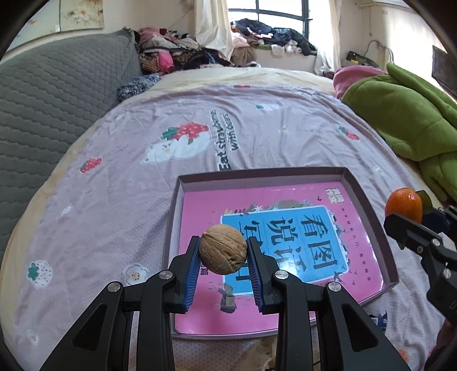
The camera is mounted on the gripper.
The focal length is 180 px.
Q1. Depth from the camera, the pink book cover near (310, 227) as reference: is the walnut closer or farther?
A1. Closer

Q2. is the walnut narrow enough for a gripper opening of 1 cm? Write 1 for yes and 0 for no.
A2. 0

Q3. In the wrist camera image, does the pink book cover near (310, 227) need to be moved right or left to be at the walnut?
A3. Left

